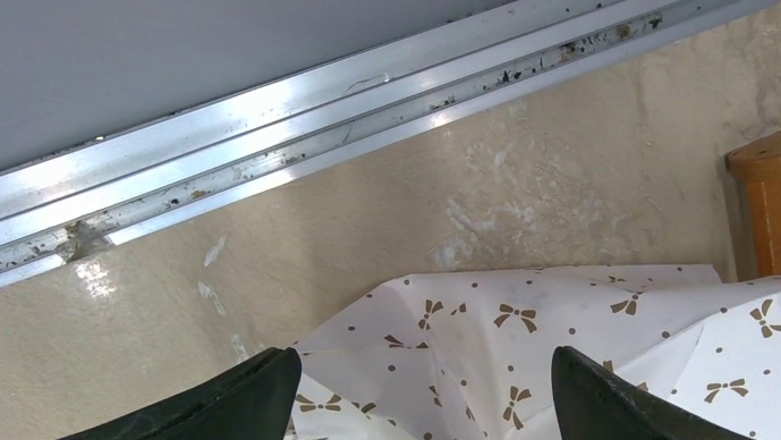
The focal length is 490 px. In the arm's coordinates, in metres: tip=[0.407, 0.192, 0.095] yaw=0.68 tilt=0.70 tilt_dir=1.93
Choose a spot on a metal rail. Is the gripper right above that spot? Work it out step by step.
Metal rail: pixel (48, 212)
Going straight down, the gripper lands at: (393, 312)
Gap right in the picture ≈ -0.139 m
Gap up in the picture ≈ 0.039 m
Picture right, in the arm's axes = (cos(yaw), sin(yaw)) = (cos(0.68), sin(0.68)) = (0.778, 0.629)
Picture up, in the arm's axes = (-sin(yaw), cos(yaw)) = (-0.629, 0.778)
Move = gap right × picture right + gap up × picture up = -0.139 × (0.778, 0.629) + 0.039 × (-0.629, 0.778) = (-0.133, -0.057) m
New position = tip + move = (0.407, 0.192) + (-0.133, -0.057) = (0.274, 0.135) m
Length of the move = √((-0.133)² + (-0.057)²) = 0.145 m
Lined up (within 0.02 m)? 0.145 ≥ 0.02, so no
